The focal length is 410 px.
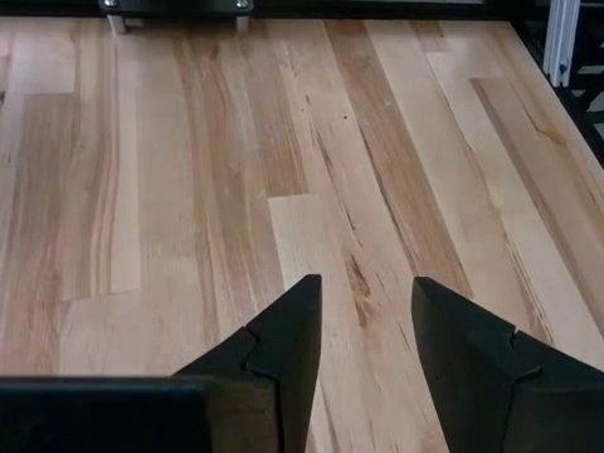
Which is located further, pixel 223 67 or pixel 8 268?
pixel 223 67

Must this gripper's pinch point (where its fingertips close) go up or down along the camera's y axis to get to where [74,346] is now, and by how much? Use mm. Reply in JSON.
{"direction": "down", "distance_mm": 49}

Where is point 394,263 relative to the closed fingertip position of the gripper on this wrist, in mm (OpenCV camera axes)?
(48, 7, 182)

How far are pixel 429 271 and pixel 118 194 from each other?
228 millimetres

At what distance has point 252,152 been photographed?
32.6cm

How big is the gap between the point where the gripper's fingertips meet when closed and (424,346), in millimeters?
18

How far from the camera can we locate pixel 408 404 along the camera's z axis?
0.24 m

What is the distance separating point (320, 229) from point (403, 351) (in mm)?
102

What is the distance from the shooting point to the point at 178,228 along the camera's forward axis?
28.7cm

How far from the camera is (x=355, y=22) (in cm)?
42.6

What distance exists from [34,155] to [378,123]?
26.5 centimetres

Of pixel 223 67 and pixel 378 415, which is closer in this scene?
pixel 378 415

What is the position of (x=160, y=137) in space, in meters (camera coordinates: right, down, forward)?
(-0.108, -0.068, 0.324)

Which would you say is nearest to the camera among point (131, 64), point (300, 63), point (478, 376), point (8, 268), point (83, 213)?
point (478, 376)

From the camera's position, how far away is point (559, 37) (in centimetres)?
40.5

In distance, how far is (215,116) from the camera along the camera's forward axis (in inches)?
13.41

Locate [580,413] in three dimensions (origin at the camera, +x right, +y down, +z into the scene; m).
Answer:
(0.032, 0.022, 0.044)

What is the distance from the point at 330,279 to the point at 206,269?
83 mm

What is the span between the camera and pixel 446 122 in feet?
1.21

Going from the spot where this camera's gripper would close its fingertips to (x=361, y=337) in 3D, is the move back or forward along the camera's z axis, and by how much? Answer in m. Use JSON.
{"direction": "forward", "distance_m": 0.154}

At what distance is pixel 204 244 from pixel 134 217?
5.2cm

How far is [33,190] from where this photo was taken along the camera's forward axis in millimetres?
291

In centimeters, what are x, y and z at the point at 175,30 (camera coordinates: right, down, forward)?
(-11.6, -18.1, 38.7)

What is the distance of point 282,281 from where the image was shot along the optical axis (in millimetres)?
276

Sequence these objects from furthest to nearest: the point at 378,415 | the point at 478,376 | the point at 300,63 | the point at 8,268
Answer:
the point at 300,63
the point at 8,268
the point at 378,415
the point at 478,376

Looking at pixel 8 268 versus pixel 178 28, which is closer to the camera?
pixel 8 268

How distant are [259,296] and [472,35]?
379 mm
